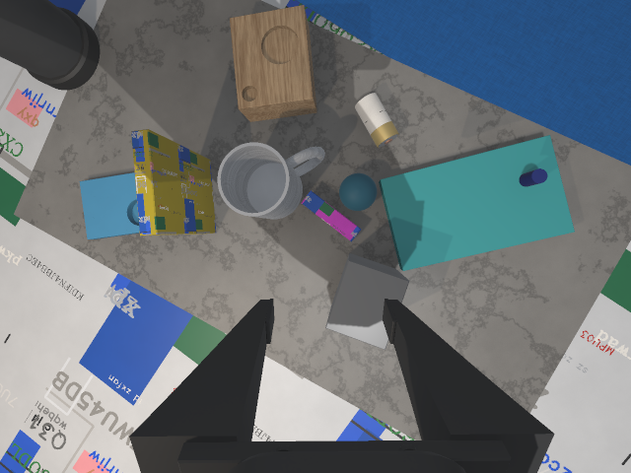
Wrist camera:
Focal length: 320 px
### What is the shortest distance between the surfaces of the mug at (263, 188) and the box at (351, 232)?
4 mm

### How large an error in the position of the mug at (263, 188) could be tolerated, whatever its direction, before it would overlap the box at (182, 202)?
39 mm

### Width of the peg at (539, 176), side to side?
14 mm

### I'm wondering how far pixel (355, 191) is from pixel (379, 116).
83 mm

